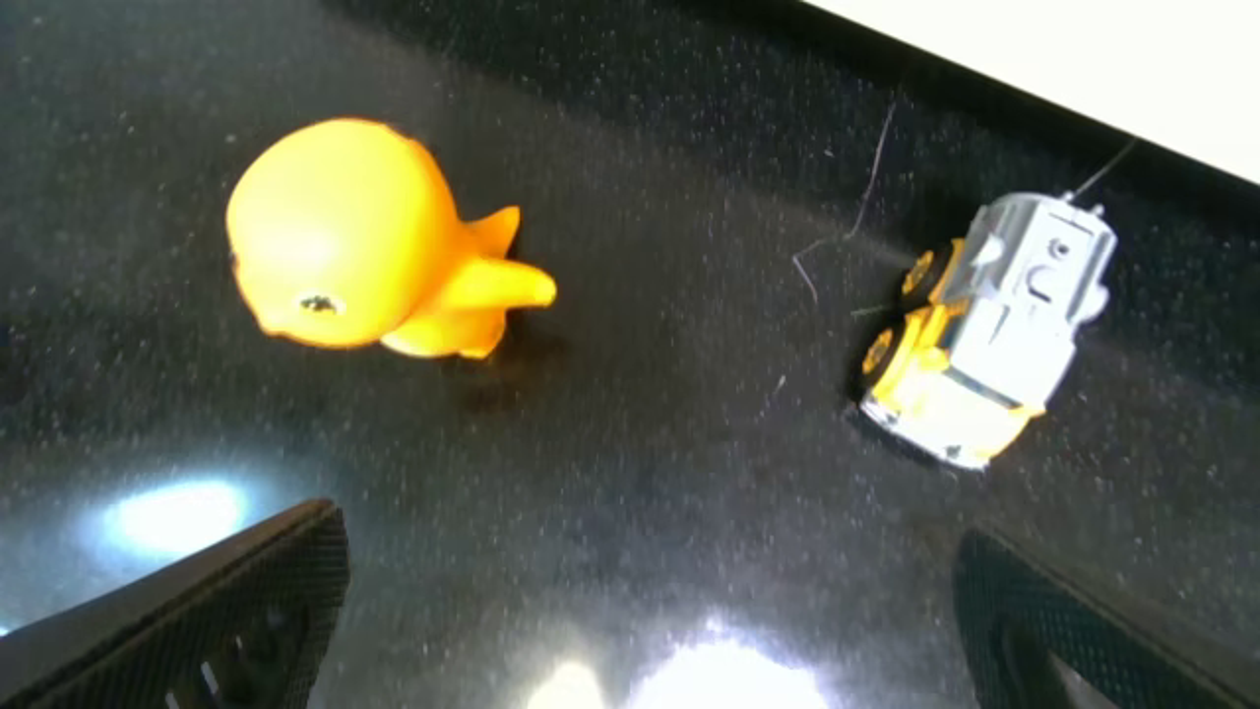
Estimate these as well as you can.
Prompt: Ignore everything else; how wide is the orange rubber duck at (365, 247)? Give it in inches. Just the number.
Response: 2.5

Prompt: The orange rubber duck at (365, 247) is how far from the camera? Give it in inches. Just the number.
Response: 6.9

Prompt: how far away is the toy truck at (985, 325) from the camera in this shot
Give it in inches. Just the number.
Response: 9.1

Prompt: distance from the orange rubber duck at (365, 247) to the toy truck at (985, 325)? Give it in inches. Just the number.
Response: 8.4

